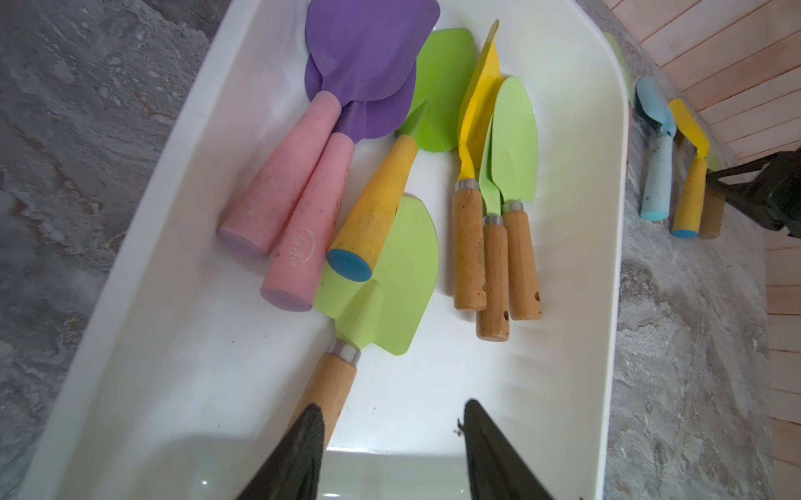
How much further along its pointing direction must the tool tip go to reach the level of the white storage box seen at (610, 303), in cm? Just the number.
8.7

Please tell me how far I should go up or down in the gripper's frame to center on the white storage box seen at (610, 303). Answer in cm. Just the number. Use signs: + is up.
-2.0

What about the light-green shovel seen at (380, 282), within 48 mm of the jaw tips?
No.

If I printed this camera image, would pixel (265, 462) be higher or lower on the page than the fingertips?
Lower.

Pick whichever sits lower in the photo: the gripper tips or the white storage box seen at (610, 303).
The gripper tips.

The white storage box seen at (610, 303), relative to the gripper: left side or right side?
right

